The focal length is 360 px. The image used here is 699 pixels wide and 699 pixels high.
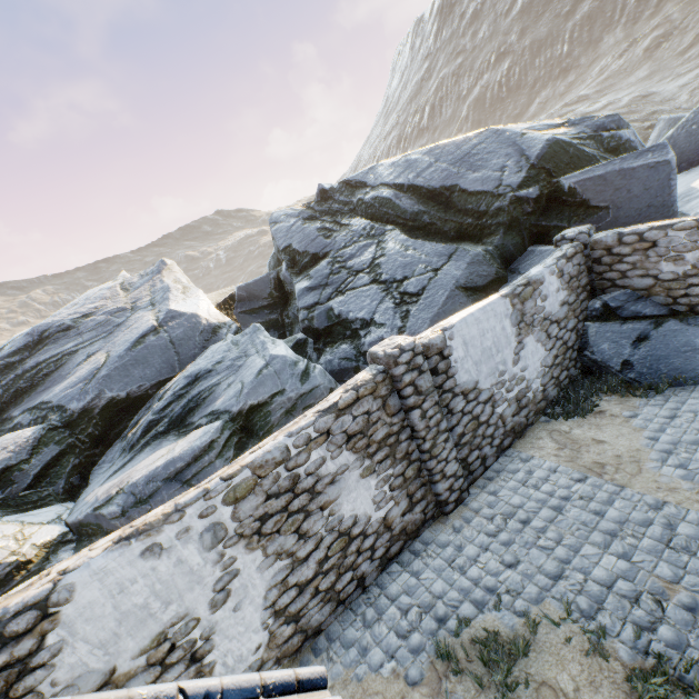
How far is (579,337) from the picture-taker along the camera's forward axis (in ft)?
27.7

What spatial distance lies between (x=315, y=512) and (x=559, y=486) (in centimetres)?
418

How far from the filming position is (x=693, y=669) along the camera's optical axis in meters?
3.55

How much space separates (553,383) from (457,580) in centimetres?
486

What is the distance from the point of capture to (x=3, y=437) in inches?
409

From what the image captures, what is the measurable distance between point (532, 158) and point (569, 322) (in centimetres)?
616

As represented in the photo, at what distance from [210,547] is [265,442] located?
1.36 meters

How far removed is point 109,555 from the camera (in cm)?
380

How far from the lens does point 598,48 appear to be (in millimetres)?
53641

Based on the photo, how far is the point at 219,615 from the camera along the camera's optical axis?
14.5 feet

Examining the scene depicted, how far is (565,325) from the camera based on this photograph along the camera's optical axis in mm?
8077

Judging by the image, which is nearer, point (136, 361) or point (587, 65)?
point (136, 361)

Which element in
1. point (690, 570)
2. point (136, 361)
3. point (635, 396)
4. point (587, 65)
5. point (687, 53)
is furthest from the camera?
point (587, 65)

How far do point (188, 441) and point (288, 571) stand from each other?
13.3 ft

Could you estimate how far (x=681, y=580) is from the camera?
4.24 m

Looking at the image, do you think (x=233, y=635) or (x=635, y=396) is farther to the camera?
(x=635, y=396)

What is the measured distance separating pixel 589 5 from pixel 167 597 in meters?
87.7

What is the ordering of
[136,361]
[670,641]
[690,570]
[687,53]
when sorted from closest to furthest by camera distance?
1. [670,641]
2. [690,570]
3. [136,361]
4. [687,53]

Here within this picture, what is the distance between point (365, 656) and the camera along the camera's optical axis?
4.74 metres

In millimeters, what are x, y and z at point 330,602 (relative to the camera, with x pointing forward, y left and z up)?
(5280, 279, -3765)

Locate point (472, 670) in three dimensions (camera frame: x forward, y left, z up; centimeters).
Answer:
(418, -145, -377)

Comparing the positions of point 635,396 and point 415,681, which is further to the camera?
point 635,396

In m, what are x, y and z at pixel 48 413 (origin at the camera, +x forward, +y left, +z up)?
(10.86, 9.21, -1.97)
